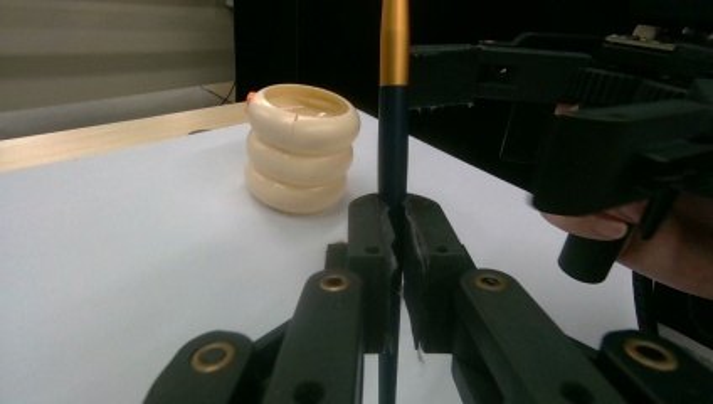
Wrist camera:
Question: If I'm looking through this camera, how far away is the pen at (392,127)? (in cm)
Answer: It's about 8.6 cm away.

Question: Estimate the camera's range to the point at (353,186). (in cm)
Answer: The camera is 42.0 cm from the point at (353,186).

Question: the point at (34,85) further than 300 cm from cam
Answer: no

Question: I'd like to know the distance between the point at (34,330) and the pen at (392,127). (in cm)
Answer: About 24.8 cm.

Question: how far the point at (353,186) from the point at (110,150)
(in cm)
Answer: I get 28.0 cm.

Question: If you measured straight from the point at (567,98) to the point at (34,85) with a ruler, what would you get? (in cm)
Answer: I'd say 160.6 cm.

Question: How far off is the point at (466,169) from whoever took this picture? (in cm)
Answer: Looks like 52.3 cm.

